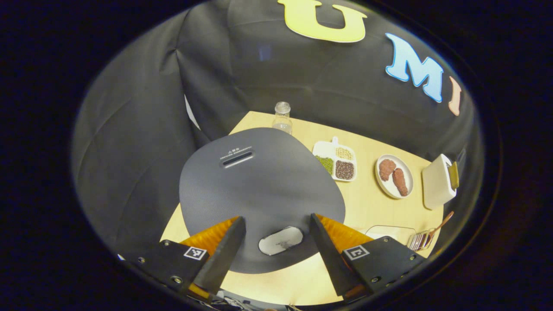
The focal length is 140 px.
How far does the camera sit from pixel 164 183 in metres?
0.52

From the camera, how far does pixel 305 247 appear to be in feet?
0.44

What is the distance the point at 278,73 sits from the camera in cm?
52.6

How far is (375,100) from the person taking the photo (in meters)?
0.49

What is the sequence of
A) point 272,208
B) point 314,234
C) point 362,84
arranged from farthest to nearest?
1. point 362,84
2. point 272,208
3. point 314,234

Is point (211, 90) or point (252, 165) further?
point (211, 90)

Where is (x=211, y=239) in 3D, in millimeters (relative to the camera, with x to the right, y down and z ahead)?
(-57, 78, 89)

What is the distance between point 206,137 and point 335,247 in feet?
2.64

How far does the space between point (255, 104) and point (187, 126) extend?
38.6 centimetres

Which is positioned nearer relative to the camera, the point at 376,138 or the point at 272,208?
the point at 272,208

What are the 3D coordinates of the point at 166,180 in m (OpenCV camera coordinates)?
(-0.563, 0.124, 0.533)

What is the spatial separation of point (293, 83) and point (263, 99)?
192 mm

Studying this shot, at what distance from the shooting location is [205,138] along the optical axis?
2.276 feet

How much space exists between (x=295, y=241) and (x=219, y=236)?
9.1 cm

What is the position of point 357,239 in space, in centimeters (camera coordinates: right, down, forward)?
(6.5, 7.5, 8.1)

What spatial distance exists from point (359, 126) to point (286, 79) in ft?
1.53

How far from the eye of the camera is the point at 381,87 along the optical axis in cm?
42.1

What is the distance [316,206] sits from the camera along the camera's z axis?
0.547ft

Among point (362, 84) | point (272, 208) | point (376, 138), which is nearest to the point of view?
point (272, 208)

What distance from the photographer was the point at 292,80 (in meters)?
0.54

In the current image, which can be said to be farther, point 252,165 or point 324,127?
point 324,127

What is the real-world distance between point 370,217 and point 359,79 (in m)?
0.62

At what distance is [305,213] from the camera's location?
162mm
